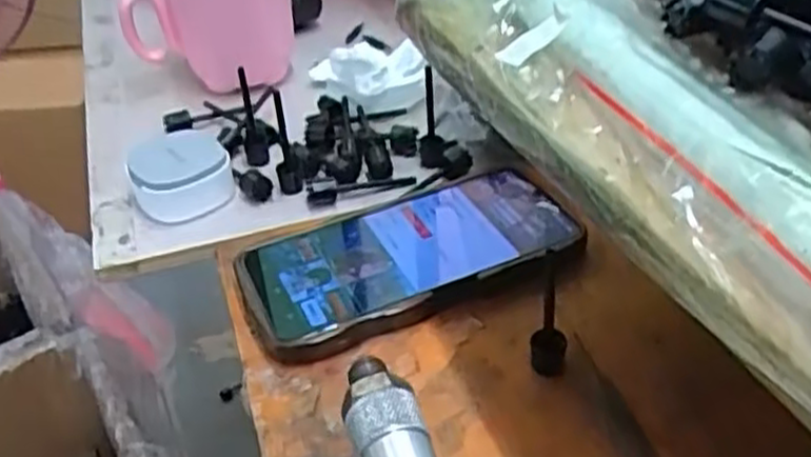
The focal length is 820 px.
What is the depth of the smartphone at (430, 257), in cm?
41.0
